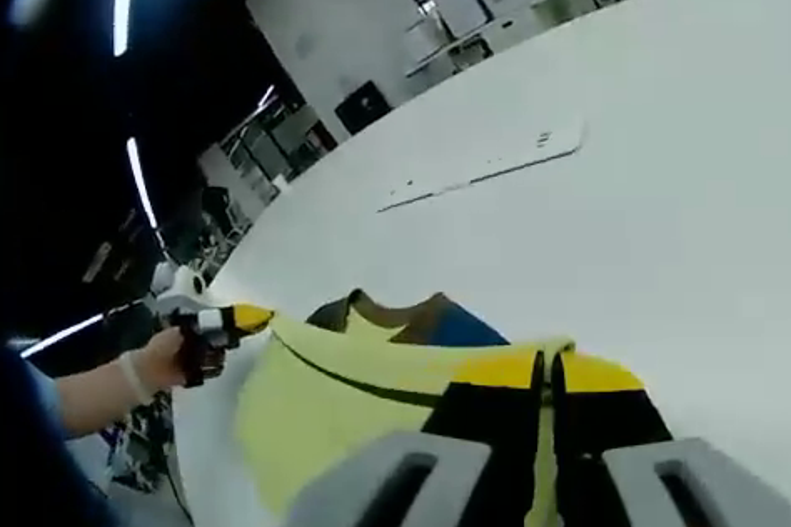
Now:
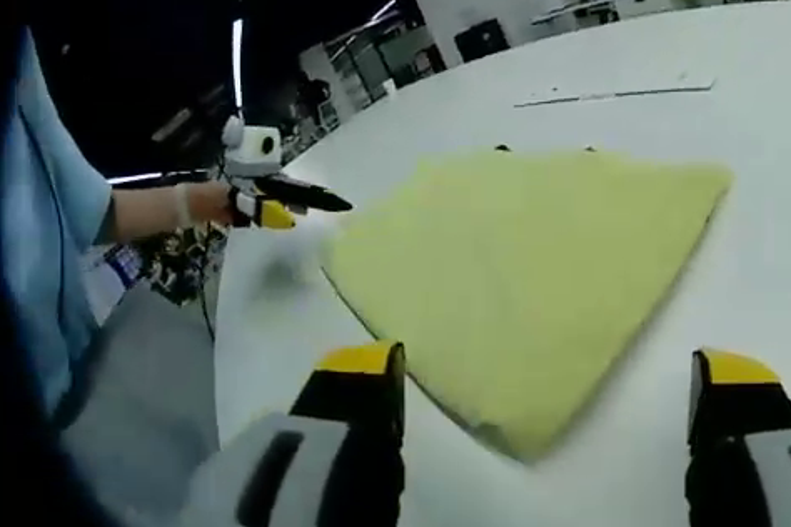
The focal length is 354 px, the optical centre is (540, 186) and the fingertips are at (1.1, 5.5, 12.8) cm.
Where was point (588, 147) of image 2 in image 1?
[437, 291]
